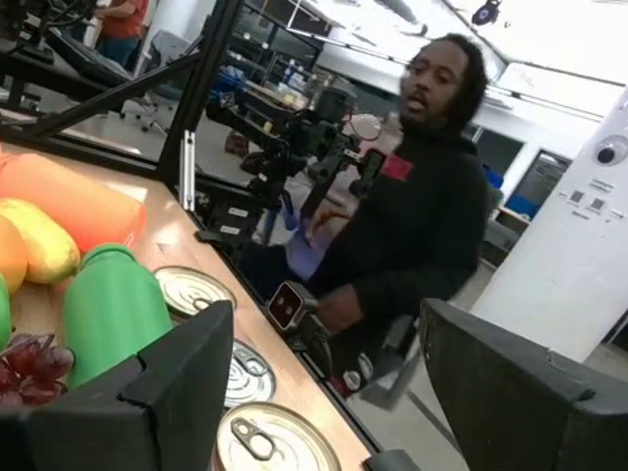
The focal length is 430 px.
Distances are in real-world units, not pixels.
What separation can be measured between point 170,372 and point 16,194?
39.1cm

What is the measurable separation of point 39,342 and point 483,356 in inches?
9.27

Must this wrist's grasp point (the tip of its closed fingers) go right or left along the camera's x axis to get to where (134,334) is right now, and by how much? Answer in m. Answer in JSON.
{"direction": "left", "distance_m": 0.114}

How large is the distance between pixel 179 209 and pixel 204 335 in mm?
633

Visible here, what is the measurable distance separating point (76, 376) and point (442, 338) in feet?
0.731

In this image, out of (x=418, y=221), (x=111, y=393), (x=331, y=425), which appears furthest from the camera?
(x=418, y=221)

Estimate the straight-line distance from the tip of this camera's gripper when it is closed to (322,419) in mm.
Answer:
303

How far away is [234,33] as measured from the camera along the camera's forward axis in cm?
71.5

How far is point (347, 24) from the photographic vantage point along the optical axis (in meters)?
4.437

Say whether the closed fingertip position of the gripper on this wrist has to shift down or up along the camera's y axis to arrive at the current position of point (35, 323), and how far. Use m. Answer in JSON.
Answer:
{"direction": "down", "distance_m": 0.048}

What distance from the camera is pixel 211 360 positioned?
0.083 metres

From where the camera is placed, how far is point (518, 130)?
14.575 ft

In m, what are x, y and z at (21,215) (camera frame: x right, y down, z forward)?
(-0.240, -0.017, 0.332)

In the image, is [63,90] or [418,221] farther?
[63,90]

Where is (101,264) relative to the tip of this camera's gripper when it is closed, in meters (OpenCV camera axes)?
(-0.163, 0.002, 0.198)

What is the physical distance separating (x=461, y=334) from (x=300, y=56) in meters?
4.640

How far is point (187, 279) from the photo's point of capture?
1.332ft

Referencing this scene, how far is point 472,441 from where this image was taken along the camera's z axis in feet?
0.270

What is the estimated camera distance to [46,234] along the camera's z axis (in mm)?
334

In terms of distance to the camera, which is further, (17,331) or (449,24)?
(449,24)

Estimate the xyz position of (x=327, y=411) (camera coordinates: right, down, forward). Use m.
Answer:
(0.012, 0.162, 0.389)

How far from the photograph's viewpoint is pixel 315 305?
18.54 inches

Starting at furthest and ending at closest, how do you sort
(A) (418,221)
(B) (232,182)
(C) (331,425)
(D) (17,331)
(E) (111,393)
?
(B) (232,182) → (A) (418,221) → (C) (331,425) → (D) (17,331) → (E) (111,393)

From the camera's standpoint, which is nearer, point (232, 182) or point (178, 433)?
point (178, 433)

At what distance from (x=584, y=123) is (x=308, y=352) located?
462.5 cm

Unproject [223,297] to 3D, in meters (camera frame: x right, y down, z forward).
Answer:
(-0.089, 0.060, 0.407)

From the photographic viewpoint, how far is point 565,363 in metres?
0.072
